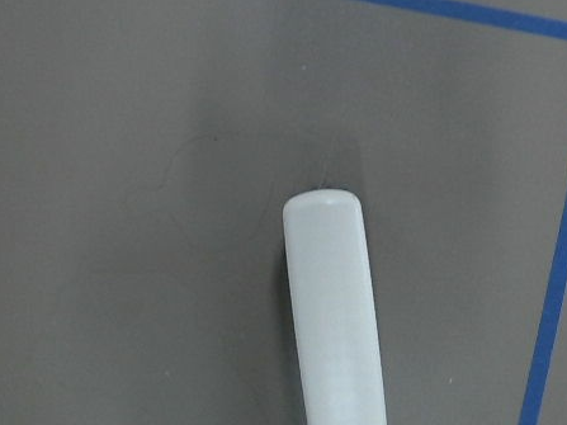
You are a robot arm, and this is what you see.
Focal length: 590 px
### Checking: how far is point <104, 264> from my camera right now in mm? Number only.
339

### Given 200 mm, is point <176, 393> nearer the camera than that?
No

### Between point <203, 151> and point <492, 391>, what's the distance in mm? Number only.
212

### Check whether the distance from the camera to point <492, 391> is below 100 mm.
No

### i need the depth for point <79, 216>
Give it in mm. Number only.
338

